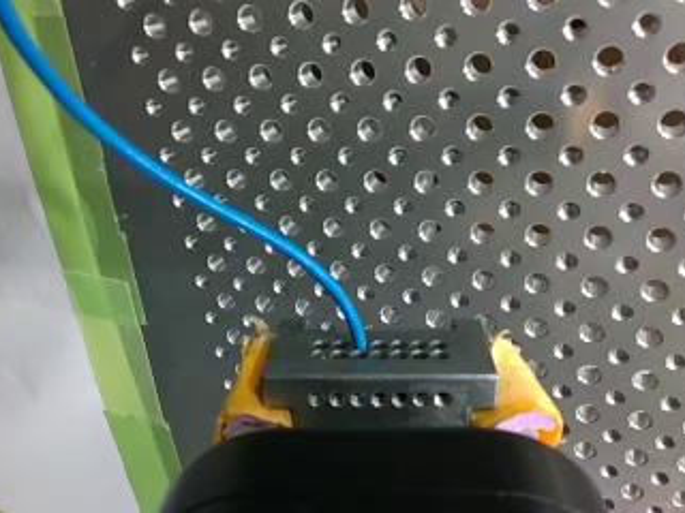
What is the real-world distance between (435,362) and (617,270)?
14.2 centimetres

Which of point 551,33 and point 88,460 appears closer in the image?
point 551,33

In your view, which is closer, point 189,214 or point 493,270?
point 493,270

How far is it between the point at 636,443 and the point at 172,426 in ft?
0.782

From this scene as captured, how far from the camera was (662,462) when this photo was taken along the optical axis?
25.9cm

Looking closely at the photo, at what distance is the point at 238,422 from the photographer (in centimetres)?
11.2

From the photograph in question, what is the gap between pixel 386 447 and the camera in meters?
0.085

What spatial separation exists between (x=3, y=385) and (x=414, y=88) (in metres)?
0.329

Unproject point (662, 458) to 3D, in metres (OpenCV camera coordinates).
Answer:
(0.131, 0.083, 0.258)

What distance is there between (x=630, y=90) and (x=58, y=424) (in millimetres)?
367

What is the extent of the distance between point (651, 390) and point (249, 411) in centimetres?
19.2

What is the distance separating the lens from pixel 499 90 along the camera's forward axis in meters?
0.213

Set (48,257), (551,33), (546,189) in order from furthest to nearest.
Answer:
1. (48,257)
2. (546,189)
3. (551,33)

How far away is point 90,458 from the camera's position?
0.409 m

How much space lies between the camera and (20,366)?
390mm

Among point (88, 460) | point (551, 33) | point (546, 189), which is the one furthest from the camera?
point (88, 460)

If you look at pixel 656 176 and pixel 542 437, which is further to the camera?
pixel 656 176

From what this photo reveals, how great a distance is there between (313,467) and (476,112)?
0.164 meters

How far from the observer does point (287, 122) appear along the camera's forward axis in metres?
0.246

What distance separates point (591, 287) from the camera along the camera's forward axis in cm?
23.6

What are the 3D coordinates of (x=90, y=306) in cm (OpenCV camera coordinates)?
(-12.8, 2.6, 33.5)

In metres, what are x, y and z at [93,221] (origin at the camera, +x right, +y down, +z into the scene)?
(-0.116, -0.016, 0.306)

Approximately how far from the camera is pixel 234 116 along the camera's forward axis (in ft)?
0.830
